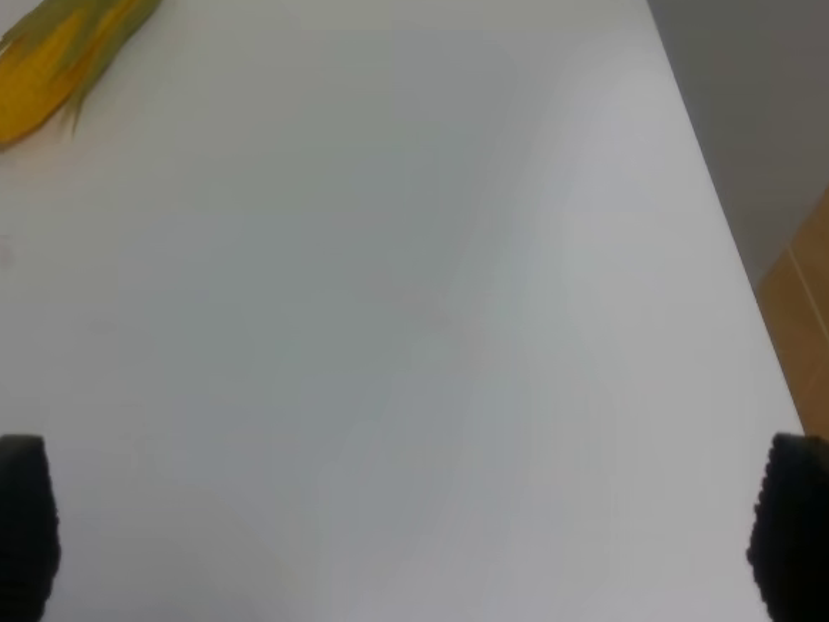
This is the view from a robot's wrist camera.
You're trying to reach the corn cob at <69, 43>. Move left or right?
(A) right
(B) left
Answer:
(B) left
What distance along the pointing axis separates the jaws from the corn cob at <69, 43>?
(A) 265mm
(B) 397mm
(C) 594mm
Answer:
(B) 397mm
